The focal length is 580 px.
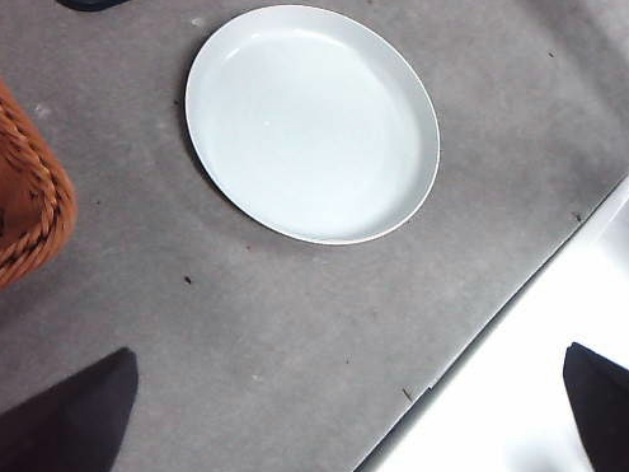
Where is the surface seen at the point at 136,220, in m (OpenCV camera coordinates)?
(-0.109, -0.010, 0.365)

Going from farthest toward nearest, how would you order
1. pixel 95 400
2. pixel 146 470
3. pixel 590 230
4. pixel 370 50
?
pixel 590 230
pixel 370 50
pixel 146 470
pixel 95 400

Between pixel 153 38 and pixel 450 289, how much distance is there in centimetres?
27.6

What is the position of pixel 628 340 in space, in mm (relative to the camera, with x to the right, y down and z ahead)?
(252, 84, 452)

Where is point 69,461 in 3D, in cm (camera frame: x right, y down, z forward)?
(-4.1, 3.8, 10.2)

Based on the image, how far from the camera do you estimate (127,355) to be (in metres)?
0.12

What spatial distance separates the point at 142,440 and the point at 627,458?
0.28 meters

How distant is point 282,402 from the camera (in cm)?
35.7

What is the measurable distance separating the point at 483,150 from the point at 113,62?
28.7 centimetres

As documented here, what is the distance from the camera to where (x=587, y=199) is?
486 millimetres

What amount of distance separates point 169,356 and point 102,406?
24.3cm

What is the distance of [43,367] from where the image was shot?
1.067 feet

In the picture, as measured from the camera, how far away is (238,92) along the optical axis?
411 mm

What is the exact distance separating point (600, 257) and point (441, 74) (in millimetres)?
204

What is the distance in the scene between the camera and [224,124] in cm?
40.0

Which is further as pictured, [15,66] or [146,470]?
[15,66]

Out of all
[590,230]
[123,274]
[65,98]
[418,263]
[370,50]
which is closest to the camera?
[123,274]

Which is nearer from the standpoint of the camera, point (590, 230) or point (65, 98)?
point (65, 98)

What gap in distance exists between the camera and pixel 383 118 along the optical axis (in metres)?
0.44

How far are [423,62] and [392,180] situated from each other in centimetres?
12.1

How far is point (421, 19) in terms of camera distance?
0.49 meters

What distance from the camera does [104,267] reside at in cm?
35.1

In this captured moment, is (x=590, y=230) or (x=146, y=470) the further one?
(x=590, y=230)
